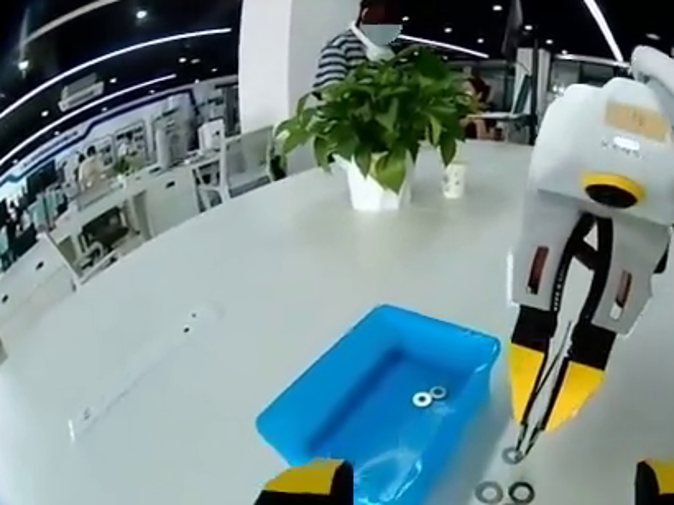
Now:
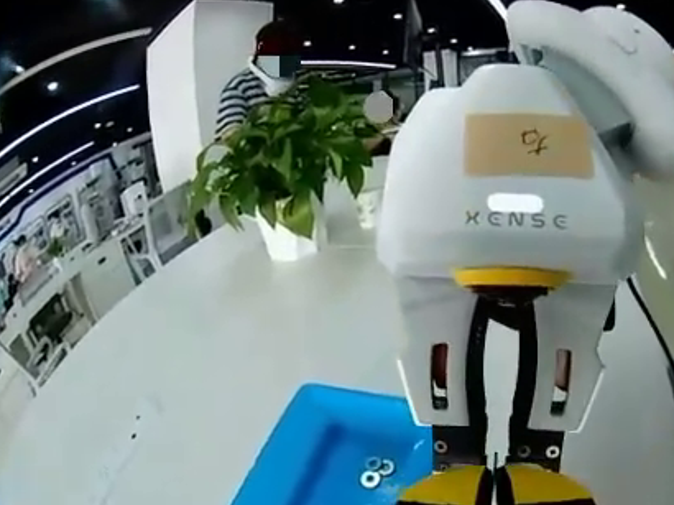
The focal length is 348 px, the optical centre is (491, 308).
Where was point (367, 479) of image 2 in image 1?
[419, 399]
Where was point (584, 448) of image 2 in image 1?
[618, 416]
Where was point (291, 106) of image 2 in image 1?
[397, 71]
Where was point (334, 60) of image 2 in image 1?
[430, 39]
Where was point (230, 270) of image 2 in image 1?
[309, 210]
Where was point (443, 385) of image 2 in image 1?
[533, 292]
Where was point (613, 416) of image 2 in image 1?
[649, 397]
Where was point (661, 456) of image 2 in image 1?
out of view
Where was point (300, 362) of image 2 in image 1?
[371, 295]
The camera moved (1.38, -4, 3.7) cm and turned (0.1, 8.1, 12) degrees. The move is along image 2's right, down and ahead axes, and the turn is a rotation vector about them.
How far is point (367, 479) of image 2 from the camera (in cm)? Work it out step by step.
Same point in image 1: (419, 399)
Lens distortion: too large to triangulate
Estimated depth ~ 23.7 cm
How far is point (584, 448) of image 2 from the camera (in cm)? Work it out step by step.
Same point in image 1: (618, 416)
Lens distortion: too large to triangulate
Estimated depth ~ 26.3 cm
